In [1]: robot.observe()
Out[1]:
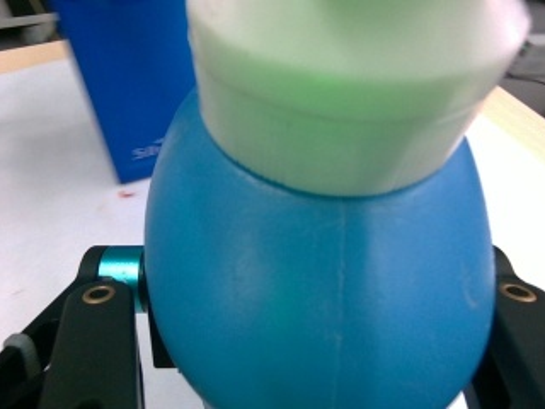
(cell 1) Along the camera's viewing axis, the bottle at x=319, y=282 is 0.060 m out.
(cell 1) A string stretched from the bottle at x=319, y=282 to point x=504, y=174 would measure 0.343 m.
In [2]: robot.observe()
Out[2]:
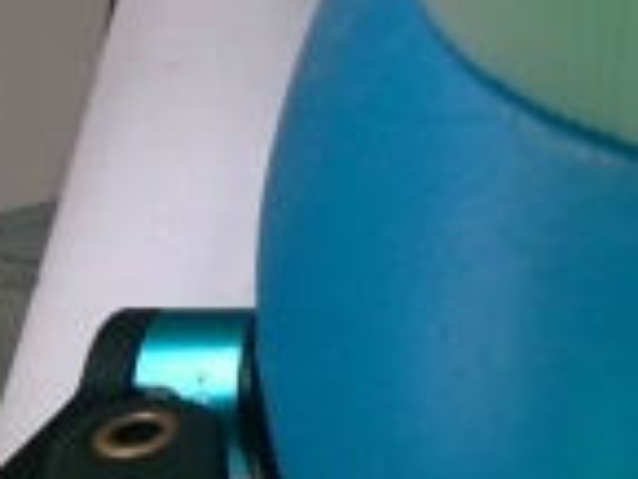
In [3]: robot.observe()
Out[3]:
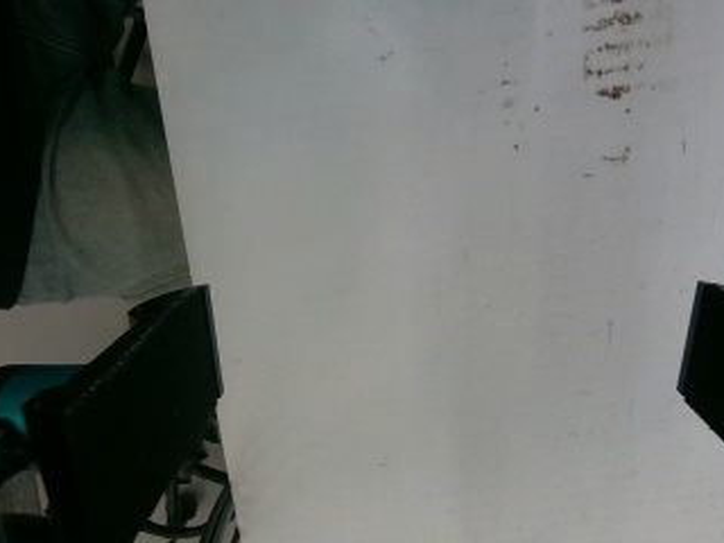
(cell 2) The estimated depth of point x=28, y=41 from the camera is 1.264 m.
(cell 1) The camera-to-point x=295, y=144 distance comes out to 0.058 m.
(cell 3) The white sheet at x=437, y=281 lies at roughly 0.277 m from the camera.
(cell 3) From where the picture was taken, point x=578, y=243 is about 0.264 m away.
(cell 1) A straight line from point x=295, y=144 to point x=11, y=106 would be 0.391 m long.
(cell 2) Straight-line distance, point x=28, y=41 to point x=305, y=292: 1.265 m.
